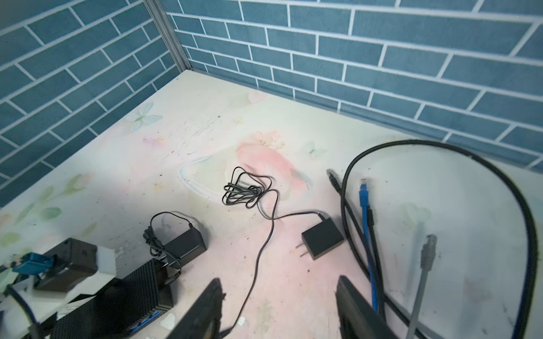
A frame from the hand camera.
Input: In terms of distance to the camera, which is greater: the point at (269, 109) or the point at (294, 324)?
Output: The point at (269, 109)
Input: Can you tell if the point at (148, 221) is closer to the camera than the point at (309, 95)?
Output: Yes
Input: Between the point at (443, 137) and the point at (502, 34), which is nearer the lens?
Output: The point at (502, 34)
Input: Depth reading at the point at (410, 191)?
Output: 31.3 centimetres
